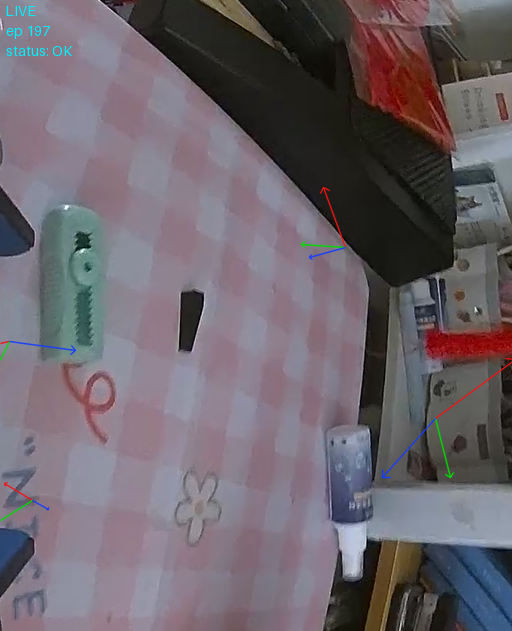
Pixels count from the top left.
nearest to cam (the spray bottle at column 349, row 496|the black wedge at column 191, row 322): The black wedge.
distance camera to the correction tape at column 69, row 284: 21.8 cm.
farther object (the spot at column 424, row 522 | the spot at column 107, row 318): The spot at column 424, row 522.
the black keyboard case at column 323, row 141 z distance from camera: 38.4 cm.
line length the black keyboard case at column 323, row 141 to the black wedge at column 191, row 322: 17.8 cm.
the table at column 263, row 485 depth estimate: 33.6 cm.
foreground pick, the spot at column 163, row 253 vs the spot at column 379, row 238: The spot at column 163, row 253.
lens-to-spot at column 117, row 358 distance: 25.2 cm.
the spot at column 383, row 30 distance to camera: 47.9 cm.
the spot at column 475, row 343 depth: 42.8 cm.
